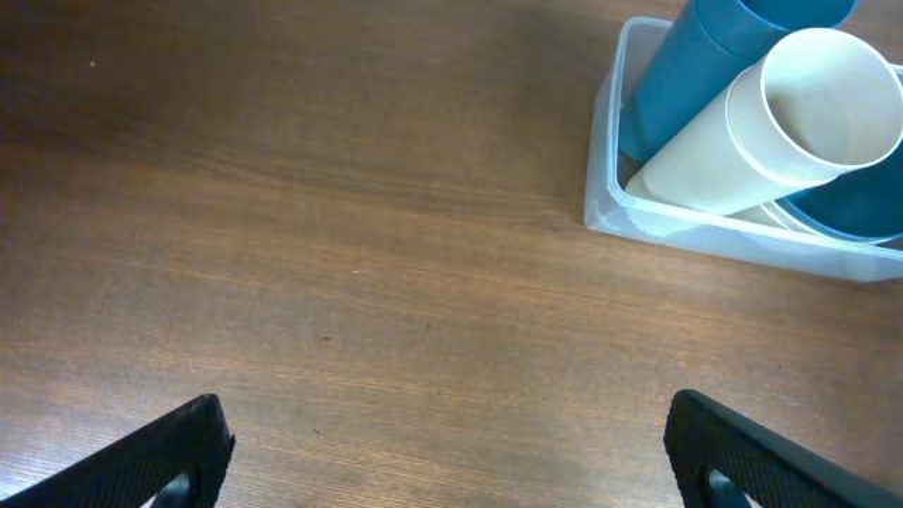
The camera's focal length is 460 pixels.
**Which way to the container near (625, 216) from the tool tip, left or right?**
Right

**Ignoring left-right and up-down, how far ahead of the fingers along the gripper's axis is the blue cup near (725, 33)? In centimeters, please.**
26.4 centimeters

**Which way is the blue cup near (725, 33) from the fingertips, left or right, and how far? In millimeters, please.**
Right by 181 millimeters

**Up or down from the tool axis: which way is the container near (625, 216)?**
Down

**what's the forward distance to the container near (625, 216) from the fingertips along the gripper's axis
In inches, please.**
11.7 inches

